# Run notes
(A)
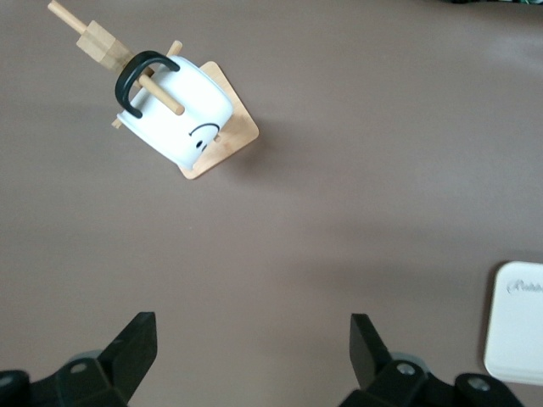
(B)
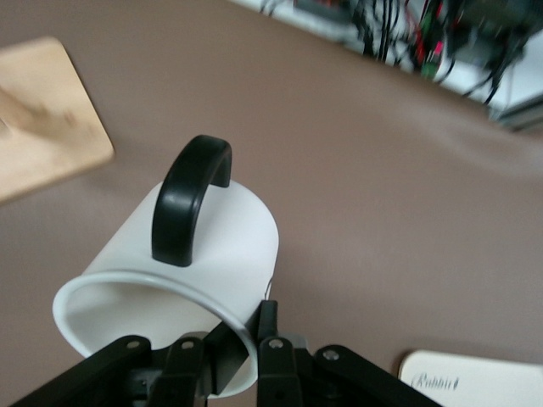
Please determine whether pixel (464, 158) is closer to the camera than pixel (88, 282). no
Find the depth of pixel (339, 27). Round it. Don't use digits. fifty-four centimetres
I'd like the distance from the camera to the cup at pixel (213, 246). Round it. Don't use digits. fifteen centimetres
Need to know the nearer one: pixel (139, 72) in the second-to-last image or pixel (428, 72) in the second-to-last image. pixel (139, 72) in the second-to-last image
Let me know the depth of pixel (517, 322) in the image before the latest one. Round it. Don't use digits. sixty centimetres
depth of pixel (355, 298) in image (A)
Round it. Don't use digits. sixty-one centimetres
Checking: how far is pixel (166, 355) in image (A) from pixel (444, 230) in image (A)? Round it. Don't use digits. fifty-eight centimetres
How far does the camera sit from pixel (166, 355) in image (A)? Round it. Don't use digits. sixty-four centimetres
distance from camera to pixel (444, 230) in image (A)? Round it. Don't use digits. sixty centimetres
